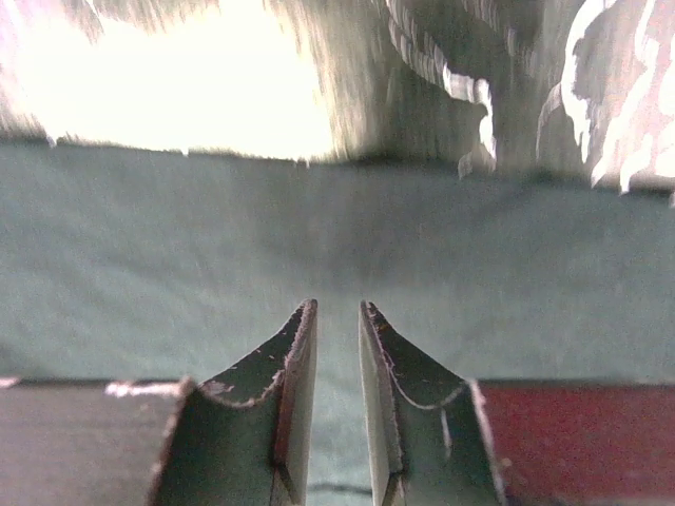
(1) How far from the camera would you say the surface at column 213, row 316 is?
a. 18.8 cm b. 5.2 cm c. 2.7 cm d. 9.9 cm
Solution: a
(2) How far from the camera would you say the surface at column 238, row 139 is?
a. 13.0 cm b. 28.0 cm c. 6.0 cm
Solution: a
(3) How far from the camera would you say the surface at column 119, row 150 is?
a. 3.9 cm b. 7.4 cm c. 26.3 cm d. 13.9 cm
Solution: d
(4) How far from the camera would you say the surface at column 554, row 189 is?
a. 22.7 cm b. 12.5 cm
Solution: b
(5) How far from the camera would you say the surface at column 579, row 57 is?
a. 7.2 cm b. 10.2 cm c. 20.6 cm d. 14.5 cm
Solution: b
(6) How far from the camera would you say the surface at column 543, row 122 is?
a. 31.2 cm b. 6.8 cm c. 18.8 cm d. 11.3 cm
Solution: d
